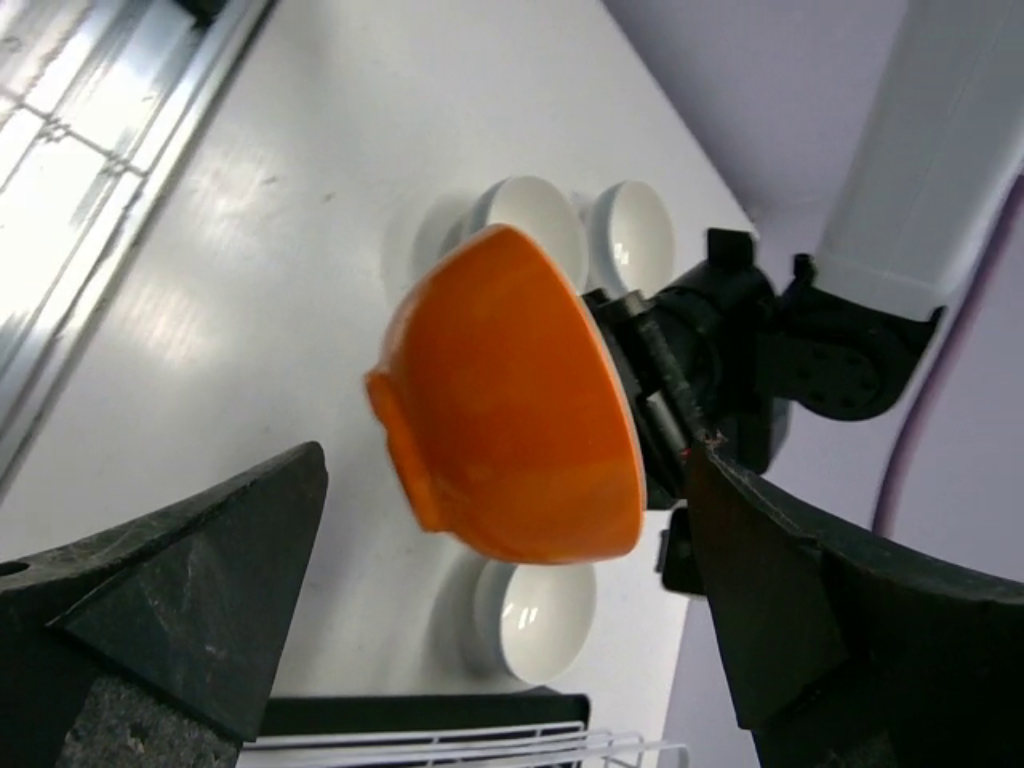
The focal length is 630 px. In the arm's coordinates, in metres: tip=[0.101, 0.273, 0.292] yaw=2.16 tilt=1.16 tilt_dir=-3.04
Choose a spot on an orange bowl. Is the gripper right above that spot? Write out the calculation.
Orange bowl: at (500, 400)
Going straight down, the gripper lands at: (142, 437)
Gap right in the image ≈ 0.008 m
Gap up in the image ≈ 0.014 m
Image right, in the arm's axes = (cos(yaw), sin(yaw)) = (cos(2.16), sin(2.16)) = (-0.556, 0.831)
Image up, in the arm's axes = (-sin(yaw), cos(yaw)) = (-0.831, -0.556)
Move = gap right * image right + gap up * image up = 0.008 * (-0.556, 0.831) + 0.014 * (-0.831, -0.556) = (-0.016, -0.001) m
New position = tip + move = (0.101, 0.273) + (-0.016, -0.001) = (0.085, 0.272) m
Length of the move = sqrt((-0.016)^2 + (-0.001)^2) = 0.016 m
Lined up (within 0.02 m)? 0.016 < 0.02, so yes
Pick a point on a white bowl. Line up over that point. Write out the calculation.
White bowl: at (532, 608)
Going straight down, the gripper lands at: (142, 437)
Gap right in the image ≈ 0.293 m
Gap up in the image ≈ -0.149 m
Image right, in the arm's axes = (cos(yaw), sin(yaw)) = (cos(2.16), sin(2.16)) = (-0.556, 0.831)
Image up, in the arm's axes = (-sin(yaw), cos(yaw)) = (-0.831, -0.556)
Move = gap right * image right + gap up * image up = 0.293 * (-0.556, 0.831) + (-0.149) * (-0.831, -0.556) = (-0.039, 0.326) m
New position = tip + move = (0.101, 0.273) + (-0.039, 0.326) = (0.062, 0.599) m
Length of the move = sqrt((-0.039)^2 + 0.326^2) = 0.328 m
Lined up already (within 0.02 m)? 0.328 >= 0.02, so no
